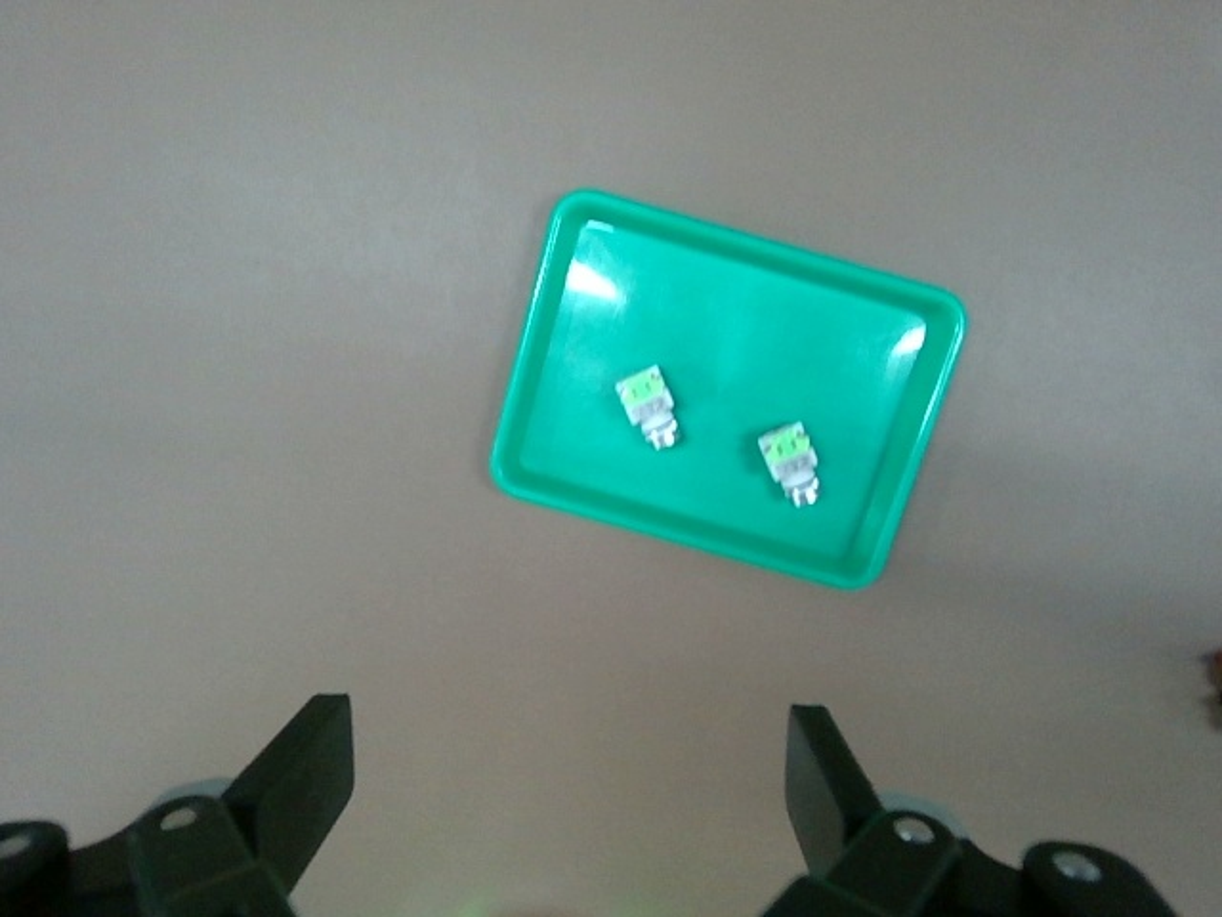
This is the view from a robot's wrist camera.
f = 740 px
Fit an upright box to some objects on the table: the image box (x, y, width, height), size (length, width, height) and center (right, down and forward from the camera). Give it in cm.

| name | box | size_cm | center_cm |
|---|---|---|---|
| green plastic tray | [491, 191, 475, 397] | [33.4, 25.3, 2.5] | [9.0, -5.2, 60.7] |

